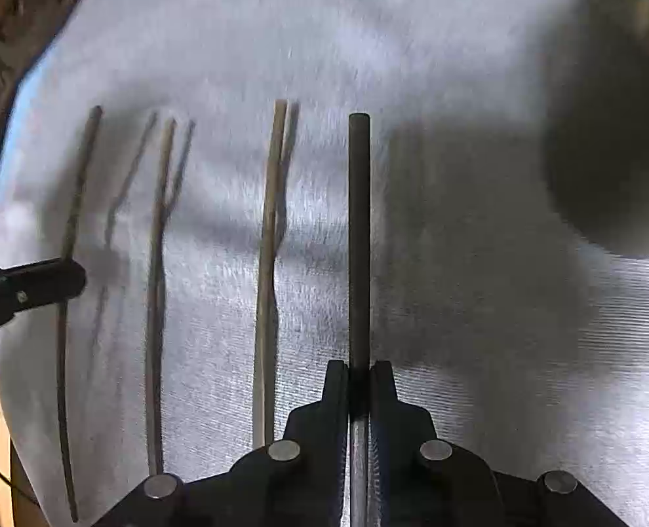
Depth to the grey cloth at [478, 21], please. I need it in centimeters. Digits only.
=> 16.0
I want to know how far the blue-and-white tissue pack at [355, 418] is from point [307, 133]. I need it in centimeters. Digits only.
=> Can't see any blue-and-white tissue pack.
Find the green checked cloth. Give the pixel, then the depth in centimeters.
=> No green checked cloth in view.
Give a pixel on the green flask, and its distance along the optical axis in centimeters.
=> No green flask in this image.
